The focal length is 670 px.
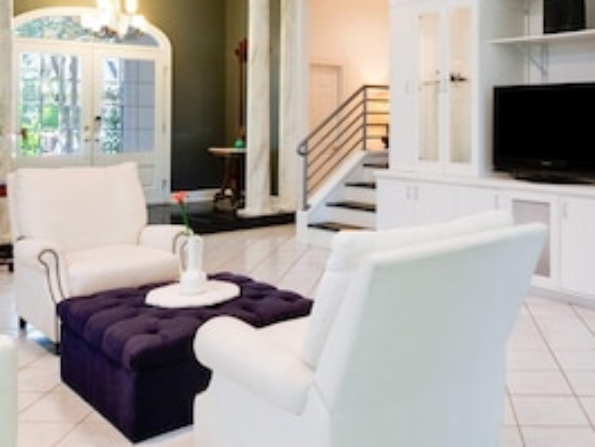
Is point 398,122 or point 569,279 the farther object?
point 398,122

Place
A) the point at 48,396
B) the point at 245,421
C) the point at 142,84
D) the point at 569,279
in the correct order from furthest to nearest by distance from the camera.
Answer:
the point at 142,84
the point at 569,279
the point at 48,396
the point at 245,421

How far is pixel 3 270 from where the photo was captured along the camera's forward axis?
20.9ft

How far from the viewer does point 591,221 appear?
4.37 meters

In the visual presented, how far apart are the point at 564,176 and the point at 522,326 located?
123cm

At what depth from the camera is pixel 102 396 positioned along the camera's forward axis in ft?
10.8

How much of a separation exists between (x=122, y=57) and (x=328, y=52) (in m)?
3.04

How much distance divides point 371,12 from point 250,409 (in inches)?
323

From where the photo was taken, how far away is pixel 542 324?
425 cm

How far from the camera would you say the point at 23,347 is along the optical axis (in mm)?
4335

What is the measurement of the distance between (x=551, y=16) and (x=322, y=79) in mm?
4837

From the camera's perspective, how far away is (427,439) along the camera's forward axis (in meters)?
2.25

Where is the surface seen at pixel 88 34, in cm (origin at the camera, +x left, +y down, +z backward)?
(284, -267, -976)

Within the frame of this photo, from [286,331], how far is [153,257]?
1.97 meters

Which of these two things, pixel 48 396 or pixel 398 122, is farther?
pixel 398 122

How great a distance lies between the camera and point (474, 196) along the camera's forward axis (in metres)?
5.18

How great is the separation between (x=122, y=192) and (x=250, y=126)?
3.72 metres

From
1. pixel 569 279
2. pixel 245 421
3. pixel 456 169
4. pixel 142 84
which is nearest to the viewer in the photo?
pixel 245 421

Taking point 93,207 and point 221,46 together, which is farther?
point 221,46

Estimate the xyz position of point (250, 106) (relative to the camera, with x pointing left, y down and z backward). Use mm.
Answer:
(541, -1452, -8344)

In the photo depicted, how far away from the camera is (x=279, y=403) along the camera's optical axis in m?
2.08

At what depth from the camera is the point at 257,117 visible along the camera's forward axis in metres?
8.31

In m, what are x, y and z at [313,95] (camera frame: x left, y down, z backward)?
(-0.24, -1.78, -9.22)
